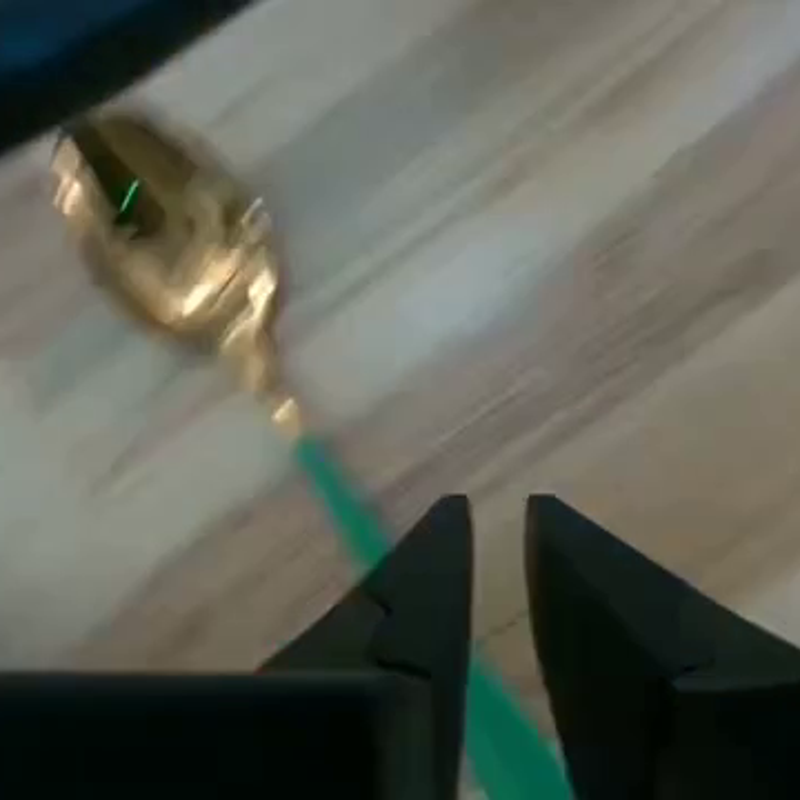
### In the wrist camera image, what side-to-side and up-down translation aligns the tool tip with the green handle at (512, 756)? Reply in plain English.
Move 5 millimeters right and 55 millimeters down.

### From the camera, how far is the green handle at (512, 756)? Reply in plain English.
Close to 138 millimeters.

